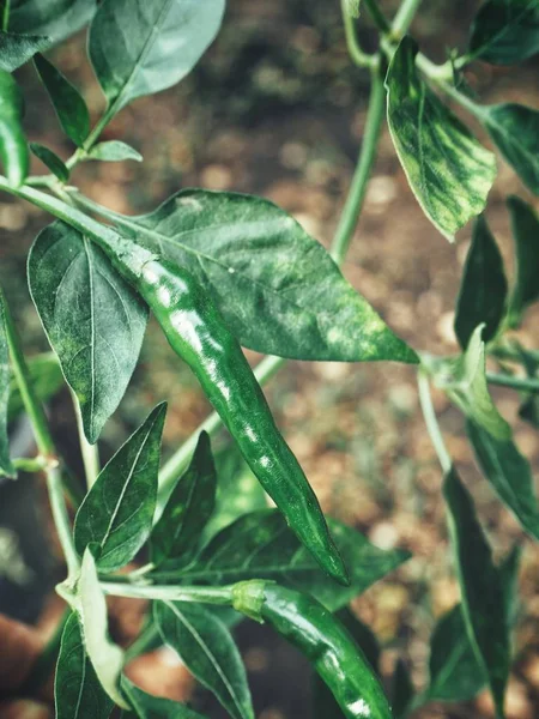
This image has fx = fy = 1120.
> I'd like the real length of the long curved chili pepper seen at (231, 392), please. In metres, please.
0.078m
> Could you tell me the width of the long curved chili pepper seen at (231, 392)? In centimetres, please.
0.9cm
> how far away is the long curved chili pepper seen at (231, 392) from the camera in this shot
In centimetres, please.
21.6cm
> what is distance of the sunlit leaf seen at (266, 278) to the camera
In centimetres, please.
23.3cm
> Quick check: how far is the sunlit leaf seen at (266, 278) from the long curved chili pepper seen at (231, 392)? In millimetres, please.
30mm
